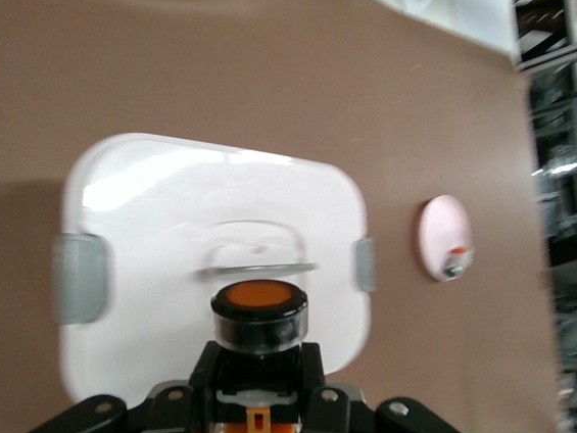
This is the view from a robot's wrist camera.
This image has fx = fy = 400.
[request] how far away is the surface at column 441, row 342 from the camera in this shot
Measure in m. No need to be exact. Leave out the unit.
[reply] 0.84
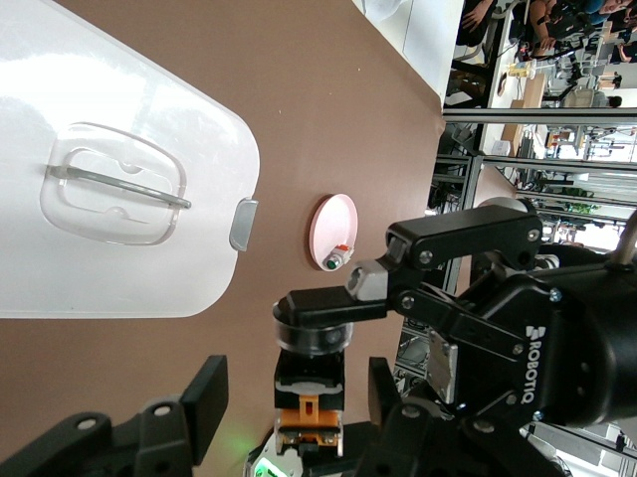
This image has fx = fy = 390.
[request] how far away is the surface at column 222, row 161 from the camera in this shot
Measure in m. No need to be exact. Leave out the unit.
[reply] 0.42
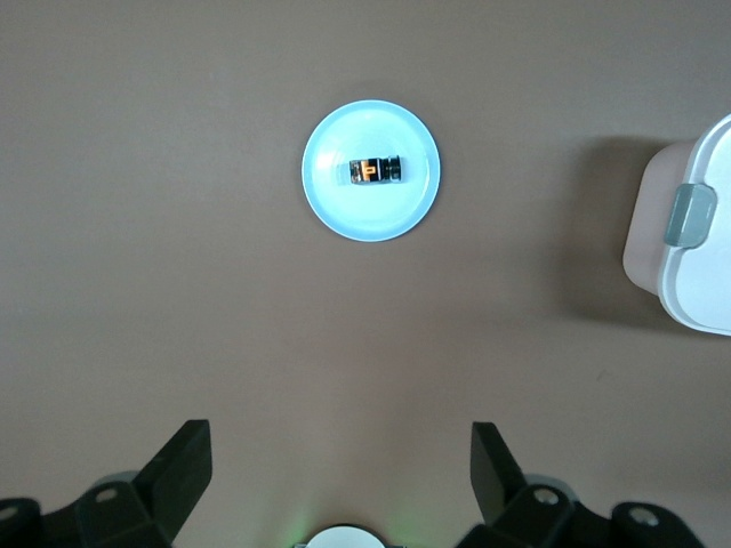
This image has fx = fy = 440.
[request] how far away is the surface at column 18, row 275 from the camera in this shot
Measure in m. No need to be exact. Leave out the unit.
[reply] 0.66
